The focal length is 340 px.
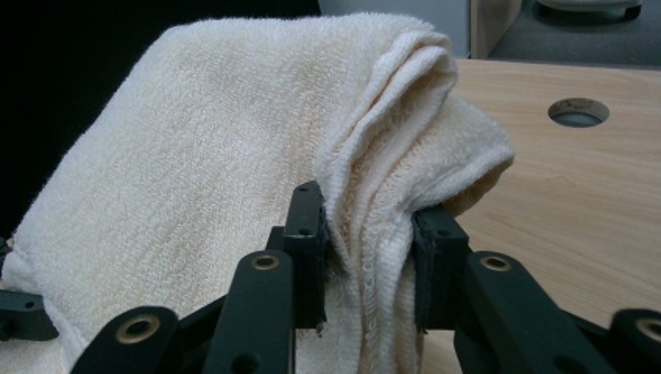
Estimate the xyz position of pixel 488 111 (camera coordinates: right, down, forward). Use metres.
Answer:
(0.173, -0.082, 0.368)

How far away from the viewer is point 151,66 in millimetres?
120

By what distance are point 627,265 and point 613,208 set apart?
0.05 meters

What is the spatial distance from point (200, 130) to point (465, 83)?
15.45 inches

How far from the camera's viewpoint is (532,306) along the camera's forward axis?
0.06m

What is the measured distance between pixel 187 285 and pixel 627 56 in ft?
5.54

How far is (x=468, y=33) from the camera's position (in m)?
1.35

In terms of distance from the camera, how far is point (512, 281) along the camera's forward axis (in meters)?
0.06

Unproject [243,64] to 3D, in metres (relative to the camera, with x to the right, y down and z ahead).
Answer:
(-0.025, -0.036, 0.098)

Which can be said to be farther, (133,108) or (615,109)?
(615,109)

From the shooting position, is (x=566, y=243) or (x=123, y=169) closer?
(x=123, y=169)

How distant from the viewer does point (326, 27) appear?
9.0cm

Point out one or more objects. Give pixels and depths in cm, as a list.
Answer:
- towel (234, 187): 9.5 cm

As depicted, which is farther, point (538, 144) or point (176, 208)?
point (538, 144)

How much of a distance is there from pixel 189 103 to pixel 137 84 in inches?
1.16

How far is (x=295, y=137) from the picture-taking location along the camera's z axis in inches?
3.57

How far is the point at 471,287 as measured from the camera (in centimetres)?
6.6

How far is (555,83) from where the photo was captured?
1.211 ft
